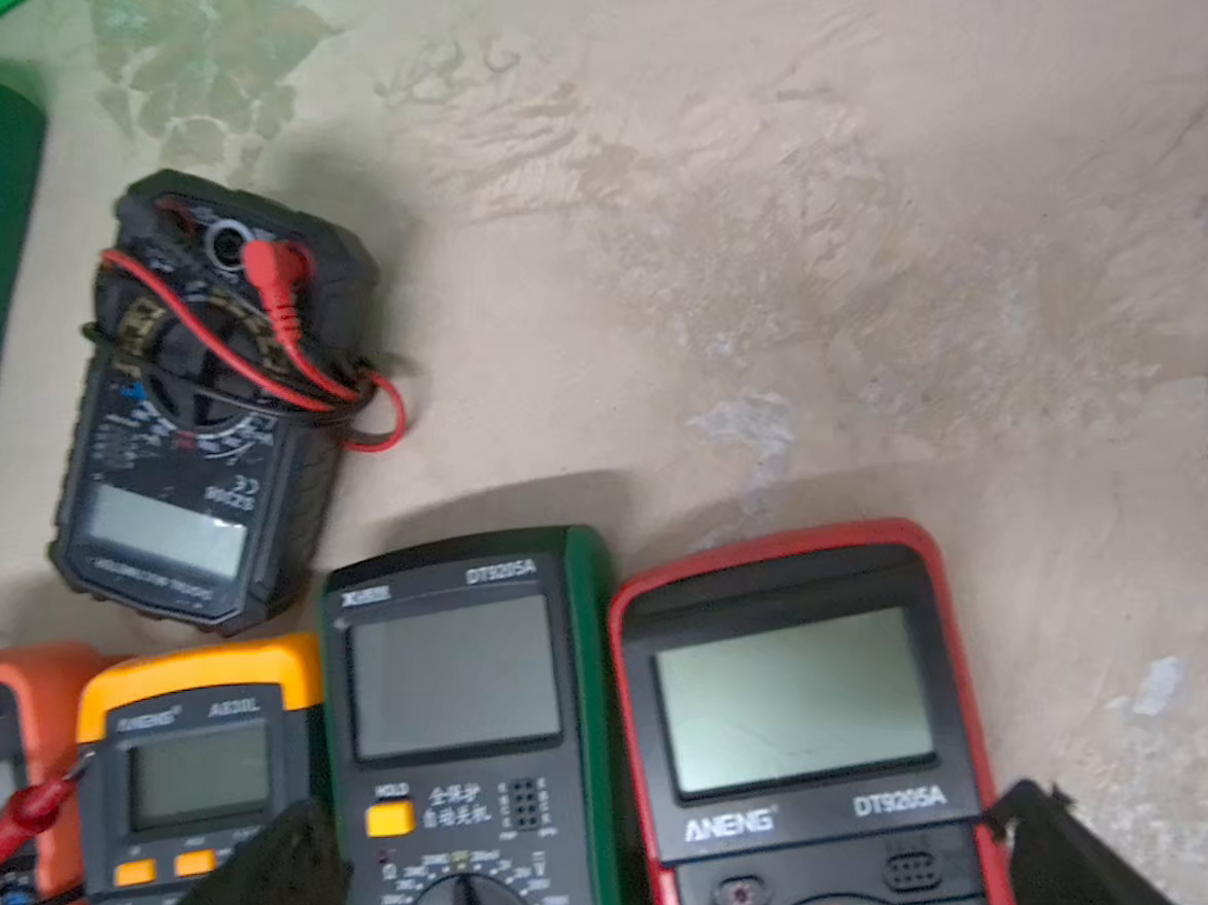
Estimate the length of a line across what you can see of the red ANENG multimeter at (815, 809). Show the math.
True size ≈ 8.5 cm
Edge pixels: (645, 838), (990, 780)
Size in pixels = sqrt((990 - 645)^2 + (838 - 780)^2) = 350 px
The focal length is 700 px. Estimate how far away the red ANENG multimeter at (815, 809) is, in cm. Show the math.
Depth = focal length * true size / size in pixels = 700 * 8.5 / 350 = 17.0 cm
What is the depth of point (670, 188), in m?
0.220
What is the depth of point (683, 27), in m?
0.223
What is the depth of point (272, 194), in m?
0.251
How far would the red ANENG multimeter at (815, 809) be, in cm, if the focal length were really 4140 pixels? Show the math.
Depth = focal length * true size / size in pixels = 4140 * 8.5 / 350 = 100.5 cm
